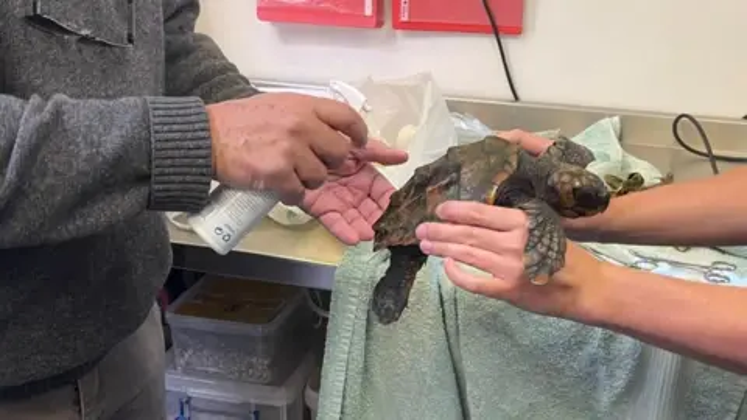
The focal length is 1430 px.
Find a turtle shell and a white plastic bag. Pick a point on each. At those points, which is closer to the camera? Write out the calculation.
Turtle shell: pixel (445, 185), depth ≈ 134.4 cm
White plastic bag: pixel (408, 120), depth ≈ 187.9 cm
Comparison: 134.4 < 187.9
Closer to the camera: turtle shell
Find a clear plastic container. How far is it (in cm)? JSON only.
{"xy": [240, 330], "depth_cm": 189.6}
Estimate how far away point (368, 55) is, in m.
2.03
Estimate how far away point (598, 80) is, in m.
1.94
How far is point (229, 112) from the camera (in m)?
1.20
